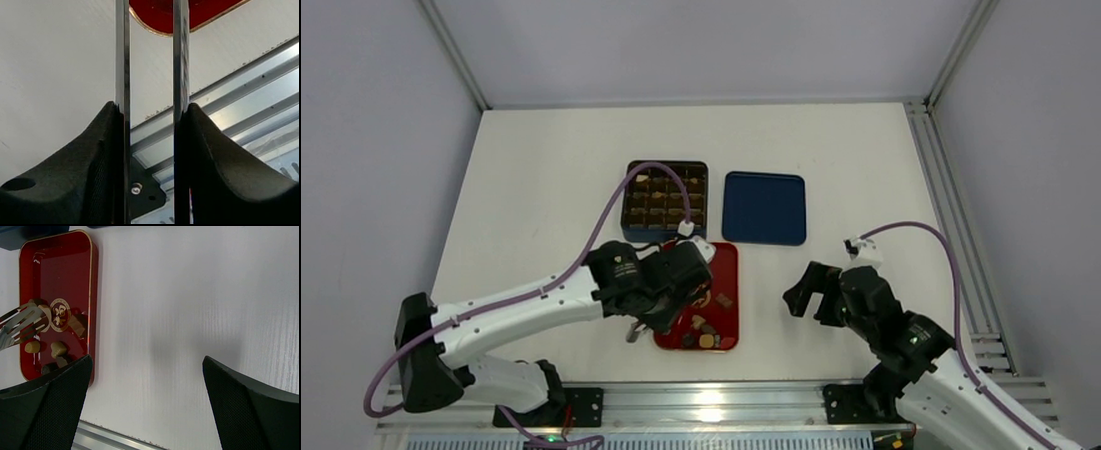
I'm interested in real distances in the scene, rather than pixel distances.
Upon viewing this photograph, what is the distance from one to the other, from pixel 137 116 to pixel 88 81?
0.05 m

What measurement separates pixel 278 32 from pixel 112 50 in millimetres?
125

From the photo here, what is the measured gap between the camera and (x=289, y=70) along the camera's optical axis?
0.28 m

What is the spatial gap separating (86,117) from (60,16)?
0.09m

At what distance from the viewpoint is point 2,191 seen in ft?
0.14

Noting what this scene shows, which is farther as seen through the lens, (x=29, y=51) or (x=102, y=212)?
(x=29, y=51)

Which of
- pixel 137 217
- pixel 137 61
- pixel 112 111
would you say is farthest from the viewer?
pixel 137 217

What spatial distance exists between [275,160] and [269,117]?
0.155 feet

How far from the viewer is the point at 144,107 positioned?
0.32m

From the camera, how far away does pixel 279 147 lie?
327mm

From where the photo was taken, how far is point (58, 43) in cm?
29.0

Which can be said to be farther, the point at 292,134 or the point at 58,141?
the point at 58,141

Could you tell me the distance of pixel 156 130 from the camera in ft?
1.08

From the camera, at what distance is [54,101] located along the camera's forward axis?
323 millimetres

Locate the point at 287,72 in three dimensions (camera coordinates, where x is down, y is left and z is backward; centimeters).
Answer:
(-3.0, -10.6, -28.5)

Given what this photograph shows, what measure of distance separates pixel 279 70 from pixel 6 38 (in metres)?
0.21

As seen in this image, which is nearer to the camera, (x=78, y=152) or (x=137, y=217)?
(x=78, y=152)

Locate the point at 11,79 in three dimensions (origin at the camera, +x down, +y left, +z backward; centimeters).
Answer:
(-2.7, 11.4, -31.4)

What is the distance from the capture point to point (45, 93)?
31.9cm

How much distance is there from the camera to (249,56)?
0.922 ft

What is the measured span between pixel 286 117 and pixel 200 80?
3.13 inches

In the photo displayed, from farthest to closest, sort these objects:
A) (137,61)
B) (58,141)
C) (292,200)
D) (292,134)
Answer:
(58,141) > (292,134) > (137,61) > (292,200)

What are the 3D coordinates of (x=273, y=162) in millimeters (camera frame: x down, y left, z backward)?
(44, -110, -337)
